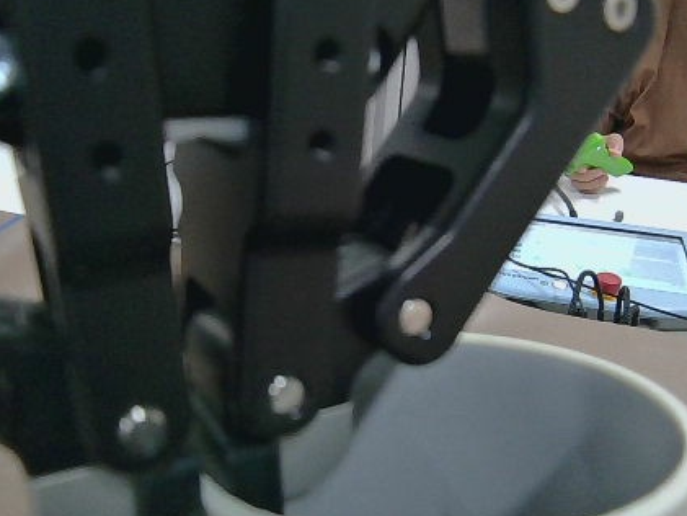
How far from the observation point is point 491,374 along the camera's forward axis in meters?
0.16

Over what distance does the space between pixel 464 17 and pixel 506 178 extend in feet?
0.08

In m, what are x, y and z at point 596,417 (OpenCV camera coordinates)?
(0.048, 0.030, 0.144)

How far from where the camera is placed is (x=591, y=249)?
0.96m

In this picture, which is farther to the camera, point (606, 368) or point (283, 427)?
point (606, 368)

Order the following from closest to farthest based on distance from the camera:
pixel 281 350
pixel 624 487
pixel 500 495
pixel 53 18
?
pixel 53 18
pixel 281 350
pixel 624 487
pixel 500 495

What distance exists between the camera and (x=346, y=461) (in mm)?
161

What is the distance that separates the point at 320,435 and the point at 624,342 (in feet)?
1.91

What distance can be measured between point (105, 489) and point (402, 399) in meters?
0.08

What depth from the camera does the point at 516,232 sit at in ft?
0.36

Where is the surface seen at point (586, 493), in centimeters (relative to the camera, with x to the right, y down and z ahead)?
(4.7, 4.6, 14.7)

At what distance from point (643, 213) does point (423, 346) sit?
1.12m

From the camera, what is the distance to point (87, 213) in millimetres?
84

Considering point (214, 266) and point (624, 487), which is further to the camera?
point (624, 487)

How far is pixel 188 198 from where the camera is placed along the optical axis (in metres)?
0.11

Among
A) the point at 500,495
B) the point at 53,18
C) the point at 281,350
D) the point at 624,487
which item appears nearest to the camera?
the point at 53,18

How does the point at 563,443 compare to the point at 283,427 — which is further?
the point at 563,443

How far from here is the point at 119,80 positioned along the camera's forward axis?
80 millimetres

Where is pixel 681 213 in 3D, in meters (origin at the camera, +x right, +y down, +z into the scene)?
(0.511, -0.068, 1.145)

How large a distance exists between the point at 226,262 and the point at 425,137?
0.04 metres

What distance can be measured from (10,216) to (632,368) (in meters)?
0.62

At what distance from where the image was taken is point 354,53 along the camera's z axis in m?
0.09

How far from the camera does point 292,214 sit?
0.307 ft
